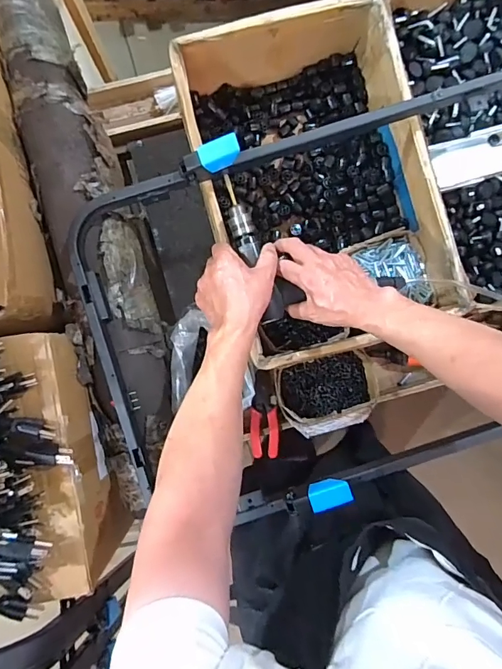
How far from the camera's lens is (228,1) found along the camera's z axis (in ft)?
4.81

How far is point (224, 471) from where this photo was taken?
45.3cm

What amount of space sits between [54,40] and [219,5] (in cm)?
108.8

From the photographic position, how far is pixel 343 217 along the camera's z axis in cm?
78.2

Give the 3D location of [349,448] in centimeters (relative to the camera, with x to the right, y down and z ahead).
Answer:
(25.7, 29.8, 111.7)

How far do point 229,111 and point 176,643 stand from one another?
79.3 centimetres

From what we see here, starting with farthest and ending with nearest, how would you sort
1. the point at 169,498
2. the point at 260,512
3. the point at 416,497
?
1. the point at 416,497
2. the point at 260,512
3. the point at 169,498

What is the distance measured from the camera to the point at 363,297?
0.55 m

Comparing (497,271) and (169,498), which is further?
(497,271)

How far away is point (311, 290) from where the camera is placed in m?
0.56

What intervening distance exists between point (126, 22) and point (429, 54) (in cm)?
119.3

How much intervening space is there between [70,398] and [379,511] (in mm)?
485

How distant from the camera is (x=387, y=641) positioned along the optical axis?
29.5cm

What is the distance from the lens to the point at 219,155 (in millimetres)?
562

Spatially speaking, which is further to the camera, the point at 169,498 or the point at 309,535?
the point at 309,535

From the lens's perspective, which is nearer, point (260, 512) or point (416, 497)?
point (260, 512)

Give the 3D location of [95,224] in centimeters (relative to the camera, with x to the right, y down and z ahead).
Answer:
(-22.8, -16.0, 62.4)

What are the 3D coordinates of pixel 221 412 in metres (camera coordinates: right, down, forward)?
(-0.033, 0.087, 0.478)

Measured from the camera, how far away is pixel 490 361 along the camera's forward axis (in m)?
0.44

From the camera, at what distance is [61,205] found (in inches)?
24.38

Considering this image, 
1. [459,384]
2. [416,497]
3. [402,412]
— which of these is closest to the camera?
[459,384]

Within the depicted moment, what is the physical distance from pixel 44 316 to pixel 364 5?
0.69m

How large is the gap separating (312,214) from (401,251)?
0.579 ft
